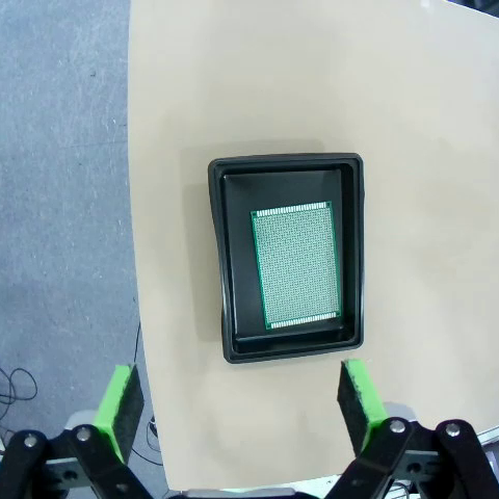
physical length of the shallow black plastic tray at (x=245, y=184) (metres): 0.188
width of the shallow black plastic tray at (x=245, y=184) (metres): 0.132
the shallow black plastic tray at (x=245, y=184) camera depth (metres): 0.342
